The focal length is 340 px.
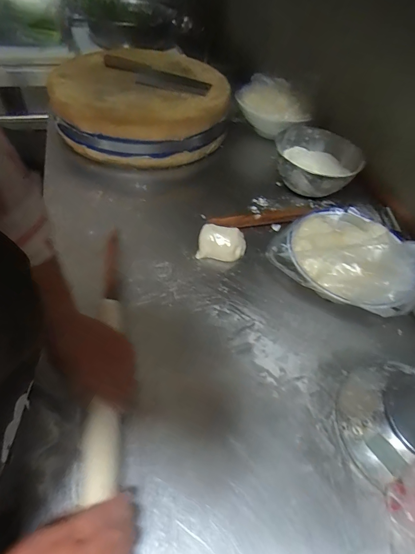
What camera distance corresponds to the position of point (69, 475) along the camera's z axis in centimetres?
40.4

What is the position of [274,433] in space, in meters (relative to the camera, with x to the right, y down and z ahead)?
(0.092, 0.214, 0.460)

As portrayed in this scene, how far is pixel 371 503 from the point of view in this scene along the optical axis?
16.74 inches

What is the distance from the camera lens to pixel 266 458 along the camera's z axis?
440 millimetres

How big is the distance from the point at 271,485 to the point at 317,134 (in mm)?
773

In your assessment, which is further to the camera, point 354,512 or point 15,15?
point 15,15

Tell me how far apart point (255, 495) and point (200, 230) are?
0.445 meters

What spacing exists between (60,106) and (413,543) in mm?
1000

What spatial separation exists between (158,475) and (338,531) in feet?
0.729

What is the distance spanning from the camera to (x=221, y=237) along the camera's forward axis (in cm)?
65.0

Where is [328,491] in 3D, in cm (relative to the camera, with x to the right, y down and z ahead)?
(15.3, 27.1, 42.3)

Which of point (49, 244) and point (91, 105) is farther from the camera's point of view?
point (91, 105)

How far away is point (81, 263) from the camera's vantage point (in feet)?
2.212

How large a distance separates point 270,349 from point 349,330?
0.488 ft

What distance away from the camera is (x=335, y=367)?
0.529 meters

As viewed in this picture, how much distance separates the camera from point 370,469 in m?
0.435

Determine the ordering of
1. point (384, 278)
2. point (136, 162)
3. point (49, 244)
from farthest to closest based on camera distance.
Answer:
point (136, 162)
point (384, 278)
point (49, 244)

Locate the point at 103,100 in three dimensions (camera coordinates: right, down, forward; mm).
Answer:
(-252, -429, 816)

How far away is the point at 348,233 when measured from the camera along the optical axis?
0.599m

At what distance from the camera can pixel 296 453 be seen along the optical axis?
0.447 metres

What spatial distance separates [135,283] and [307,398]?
33.9 centimetres

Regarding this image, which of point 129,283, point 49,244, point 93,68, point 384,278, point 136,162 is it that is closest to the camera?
point 49,244

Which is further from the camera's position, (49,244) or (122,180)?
(122,180)
